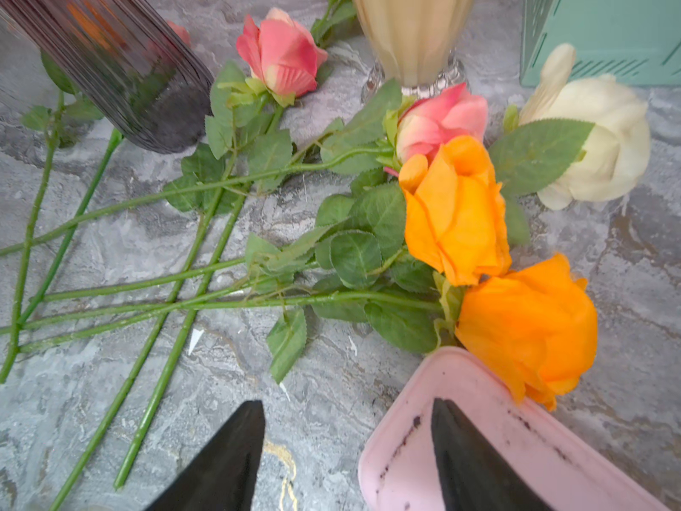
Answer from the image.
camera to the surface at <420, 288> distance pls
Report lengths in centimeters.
About 18.1 cm from the camera.
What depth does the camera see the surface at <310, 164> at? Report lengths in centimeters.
Depth: 25.0 cm.
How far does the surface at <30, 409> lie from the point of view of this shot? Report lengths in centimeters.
Approximately 24.7 cm.
